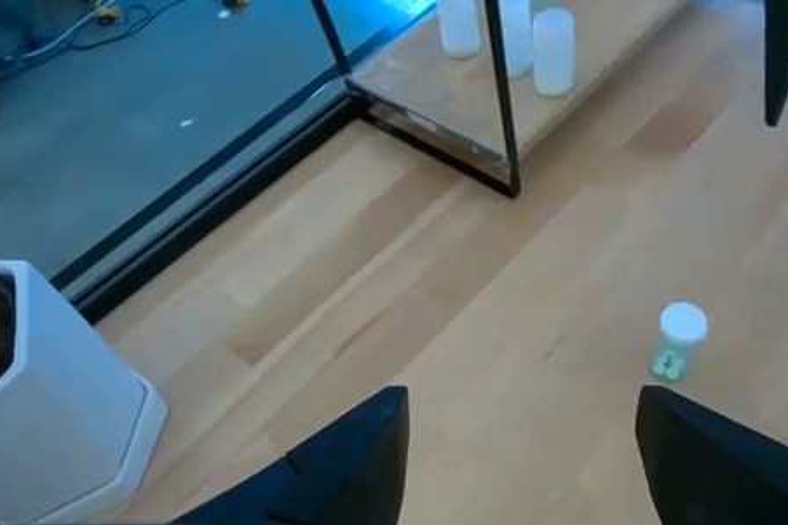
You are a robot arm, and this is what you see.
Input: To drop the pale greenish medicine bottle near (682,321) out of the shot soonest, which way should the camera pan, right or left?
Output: Left.
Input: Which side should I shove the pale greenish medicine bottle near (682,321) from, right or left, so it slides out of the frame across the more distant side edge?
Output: Right.
